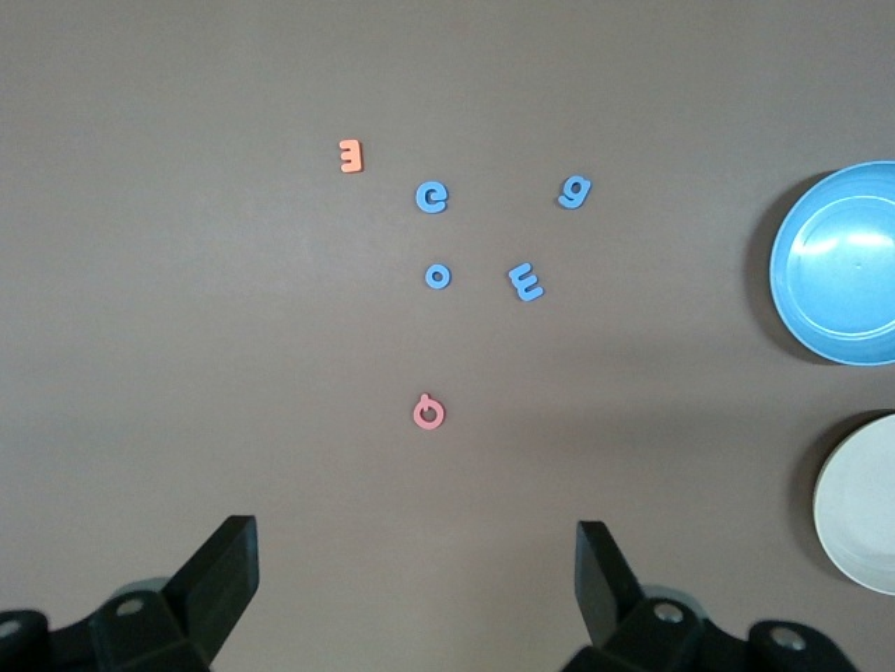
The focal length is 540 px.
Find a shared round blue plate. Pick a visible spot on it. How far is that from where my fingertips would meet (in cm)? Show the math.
Where the fingertips would meet: at (417, 547), depth ≈ 16.4 cm
Shared round blue plate: at (834, 245), depth ≈ 54.0 cm
Ahead = object depth - fingertip depth = 54.0 - 16.4 = 37.6 cm
Right of the fingertips ≈ 39.5 cm
Down from the fingertips ≈ -15.9 cm
Distance = sqrt(ahead^2 + right^2 + down^2) = sqrt(37.6^2 + 39.5^2 + (-15.9)^2) = 56.8 cm
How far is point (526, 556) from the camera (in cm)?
60.1
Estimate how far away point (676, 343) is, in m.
0.57
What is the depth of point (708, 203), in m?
0.55
